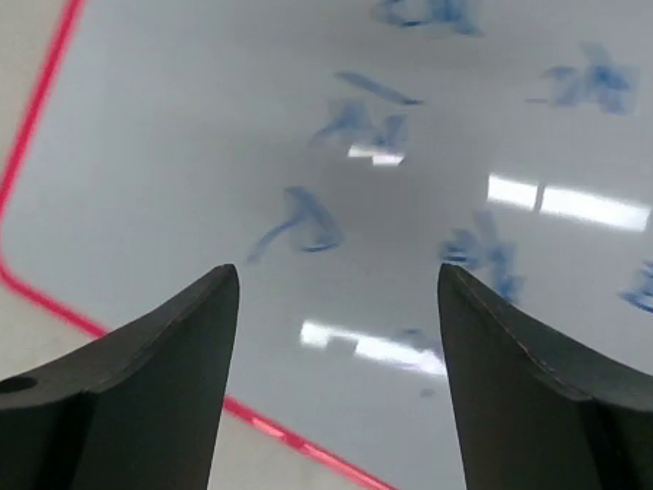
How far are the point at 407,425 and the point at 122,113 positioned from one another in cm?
18.2

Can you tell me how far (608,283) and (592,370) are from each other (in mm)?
157

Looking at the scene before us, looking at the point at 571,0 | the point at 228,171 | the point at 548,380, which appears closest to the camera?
the point at 548,380

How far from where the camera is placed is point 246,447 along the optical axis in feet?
0.857

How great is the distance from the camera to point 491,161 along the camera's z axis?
0.220 meters

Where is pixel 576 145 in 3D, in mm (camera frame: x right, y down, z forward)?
(97, -38, 214)

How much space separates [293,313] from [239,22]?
0.405 feet

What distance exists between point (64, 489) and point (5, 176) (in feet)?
0.771

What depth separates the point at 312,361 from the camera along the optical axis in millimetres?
248

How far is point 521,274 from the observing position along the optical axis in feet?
0.743

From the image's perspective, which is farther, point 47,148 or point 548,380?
point 47,148

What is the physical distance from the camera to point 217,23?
0.229 metres

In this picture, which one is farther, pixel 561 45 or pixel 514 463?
pixel 561 45

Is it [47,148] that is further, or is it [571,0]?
[47,148]

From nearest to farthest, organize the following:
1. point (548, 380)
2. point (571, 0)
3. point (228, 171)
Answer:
point (548, 380) < point (571, 0) < point (228, 171)

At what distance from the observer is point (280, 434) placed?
256 millimetres

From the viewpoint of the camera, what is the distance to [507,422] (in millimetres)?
93

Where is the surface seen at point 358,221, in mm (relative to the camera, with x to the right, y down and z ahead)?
(13, -10, 234)

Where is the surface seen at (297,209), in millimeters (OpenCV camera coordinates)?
(-12, -15, 237)

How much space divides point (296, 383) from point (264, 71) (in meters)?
0.134

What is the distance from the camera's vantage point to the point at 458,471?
246 mm

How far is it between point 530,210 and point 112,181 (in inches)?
7.01

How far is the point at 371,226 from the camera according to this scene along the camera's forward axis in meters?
0.233
